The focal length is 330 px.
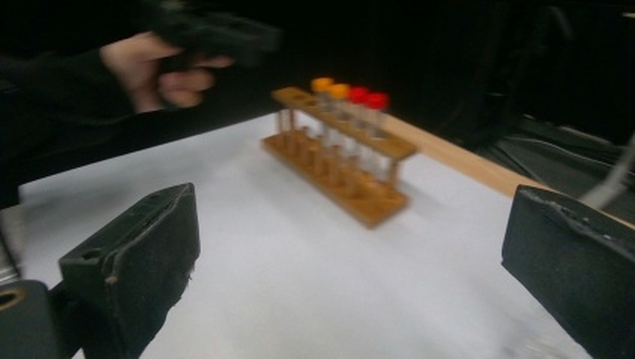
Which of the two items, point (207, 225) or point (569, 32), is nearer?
point (207, 225)

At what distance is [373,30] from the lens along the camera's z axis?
4.873 ft

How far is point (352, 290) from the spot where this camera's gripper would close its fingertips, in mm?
213

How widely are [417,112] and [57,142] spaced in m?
1.575

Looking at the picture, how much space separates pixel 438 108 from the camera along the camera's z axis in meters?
1.582

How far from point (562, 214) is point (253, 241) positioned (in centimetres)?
31.4

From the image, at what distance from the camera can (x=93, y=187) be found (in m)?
0.437

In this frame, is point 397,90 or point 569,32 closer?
point 569,32

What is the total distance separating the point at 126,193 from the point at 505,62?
1.569 m

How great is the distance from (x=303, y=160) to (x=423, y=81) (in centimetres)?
133.7

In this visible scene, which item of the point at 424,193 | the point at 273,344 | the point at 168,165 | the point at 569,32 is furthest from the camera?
the point at 569,32

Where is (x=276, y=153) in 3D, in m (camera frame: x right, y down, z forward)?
(-0.059, -0.040, 0.482)

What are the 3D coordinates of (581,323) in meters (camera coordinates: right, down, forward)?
(0.057, 0.031, 0.069)

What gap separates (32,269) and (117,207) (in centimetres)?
10.4

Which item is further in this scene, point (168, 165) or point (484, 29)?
point (484, 29)

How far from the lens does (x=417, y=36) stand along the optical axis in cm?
151.1

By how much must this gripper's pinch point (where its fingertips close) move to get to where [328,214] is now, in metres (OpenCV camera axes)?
(0.006, 0.033, 0.276)

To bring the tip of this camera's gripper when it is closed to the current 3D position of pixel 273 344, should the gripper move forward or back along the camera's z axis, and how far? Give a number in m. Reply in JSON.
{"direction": "forward", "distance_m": 0.149}

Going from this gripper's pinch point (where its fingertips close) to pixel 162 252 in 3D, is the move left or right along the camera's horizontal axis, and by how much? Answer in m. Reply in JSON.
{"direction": "left", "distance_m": 0.043}

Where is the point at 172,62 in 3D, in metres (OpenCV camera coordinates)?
(-0.150, -0.124, 0.338)

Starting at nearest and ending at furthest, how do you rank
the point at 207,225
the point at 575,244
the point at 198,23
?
the point at 575,244 → the point at 198,23 → the point at 207,225

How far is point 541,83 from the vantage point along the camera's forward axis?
182.2 centimetres

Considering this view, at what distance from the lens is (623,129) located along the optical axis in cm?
165.2

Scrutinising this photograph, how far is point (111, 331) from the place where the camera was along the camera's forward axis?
0.059 metres

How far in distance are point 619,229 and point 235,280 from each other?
0.970 feet

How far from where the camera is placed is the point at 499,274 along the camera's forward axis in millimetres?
315

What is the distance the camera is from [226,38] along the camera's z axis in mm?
278
